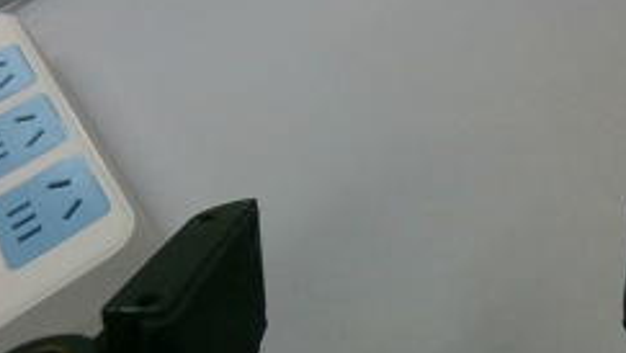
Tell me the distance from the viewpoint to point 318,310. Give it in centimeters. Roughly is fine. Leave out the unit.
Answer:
18
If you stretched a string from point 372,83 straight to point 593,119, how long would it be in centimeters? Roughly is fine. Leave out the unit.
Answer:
9
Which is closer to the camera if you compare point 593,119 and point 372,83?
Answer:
point 593,119
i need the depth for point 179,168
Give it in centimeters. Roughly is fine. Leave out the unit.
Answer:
24
